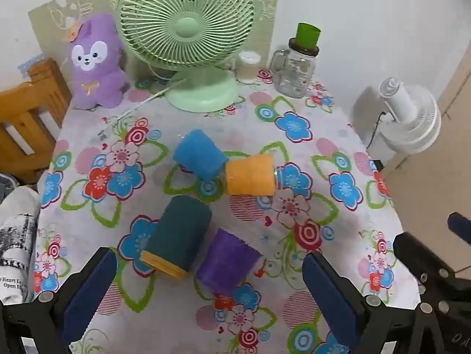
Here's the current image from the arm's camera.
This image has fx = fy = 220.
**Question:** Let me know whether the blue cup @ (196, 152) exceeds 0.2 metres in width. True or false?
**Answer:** false

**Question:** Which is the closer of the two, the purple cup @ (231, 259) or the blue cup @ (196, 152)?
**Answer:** the purple cup

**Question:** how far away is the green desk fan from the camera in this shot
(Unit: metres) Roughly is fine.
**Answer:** 0.24 metres

